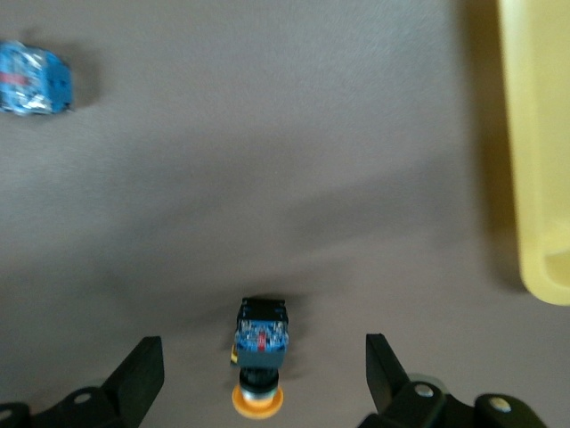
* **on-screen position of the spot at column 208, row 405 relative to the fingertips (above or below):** below
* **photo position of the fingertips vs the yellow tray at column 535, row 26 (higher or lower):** lower
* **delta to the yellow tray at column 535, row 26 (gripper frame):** 6 inches to the right / 7 inches up / 2 inches forward
